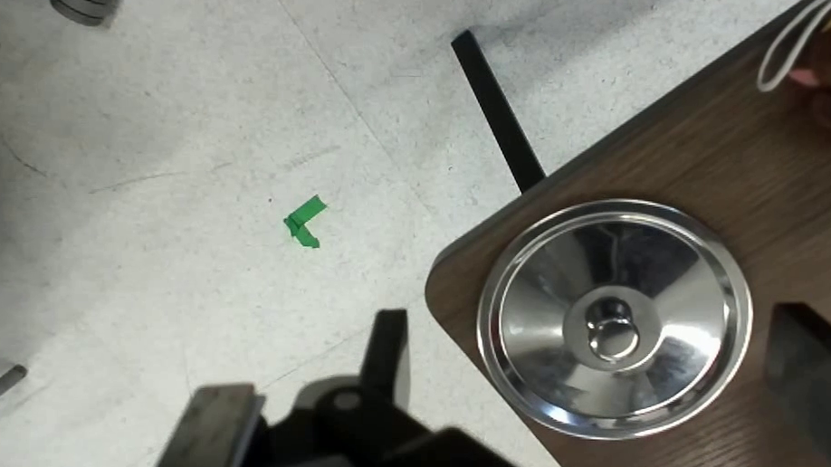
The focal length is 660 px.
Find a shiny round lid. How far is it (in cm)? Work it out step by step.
Pixel: (617, 301)
Endpoints: (478, 319), (751, 319)
Size in pixels = 751 - 478 = 273 px
Actual size ≈ 9.9 cm
Distance from the camera = focal length × actual size / size in pixels = 660 × 9.9 / 273 = 23.9 cm
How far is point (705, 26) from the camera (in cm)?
86.1
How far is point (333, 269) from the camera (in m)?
1.08
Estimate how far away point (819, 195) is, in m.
0.22
